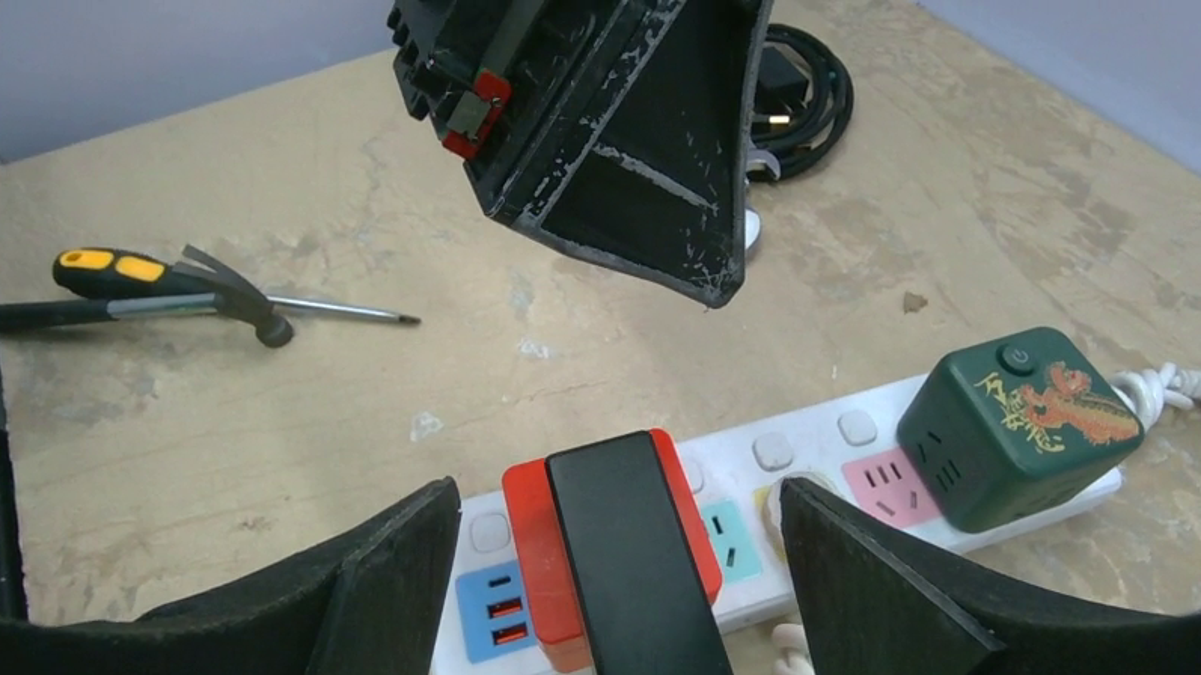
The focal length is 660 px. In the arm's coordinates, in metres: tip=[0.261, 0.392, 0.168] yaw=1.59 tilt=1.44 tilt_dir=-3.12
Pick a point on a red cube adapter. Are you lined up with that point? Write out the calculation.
Red cube adapter: at (538, 532)
Spot straight below the gripper: (620, 515)
Error right in the picture ≈ -0.026 m
Error up in the picture ≈ 0.013 m, ignoring height (the point only appears below the landing spot because of the viewpoint)
Picture right, in the arm's axes = (cos(yaw), sin(yaw)) = (cos(1.59), sin(1.59)) = (-0.019, 1.000)
Picture up, in the arm's axes = (-sin(yaw), cos(yaw)) = (-1.000, -0.019)
Move = error right × picture right + error up × picture up = -0.026 × (-0.019, 1.000) + 0.013 × (-1.000, -0.019) = (-0.013, -0.026) m
New position = tip + move = (0.261, 0.392) + (-0.013, -0.026) = (0.248, 0.366) m
Distance to move = √((-0.013)² + (-0.026)²) = 0.029 m
Lined up (within 0.02 m)? 0.029 ≥ 0.02, so no
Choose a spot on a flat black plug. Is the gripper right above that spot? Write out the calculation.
Flat black plug: at (641, 580)
Spot straight below the gripper: (620, 515)
Error right in the picture ≈ 0.005 m
Error up in the picture ≈ -0.015 m
Picture right, in the arm's axes = (cos(yaw), sin(yaw)) = (cos(1.59), sin(1.59)) = (-0.019, 1.000)
Picture up, in the arm's axes = (-sin(yaw), cos(yaw)) = (-1.000, -0.019)
Move = error right × picture right + error up × picture up = 0.005 × (-0.019, 1.000) + (-0.015) × (-1.000, -0.019) = (0.015, 0.005) m
New position = tip + move = (0.261, 0.392) + (0.015, 0.005) = (0.276, 0.397) m
Distance to move = √(0.015² + 0.005²) = 0.016 m
Lined up (within 0.02 m)? 0.016 < 0.02, so yes
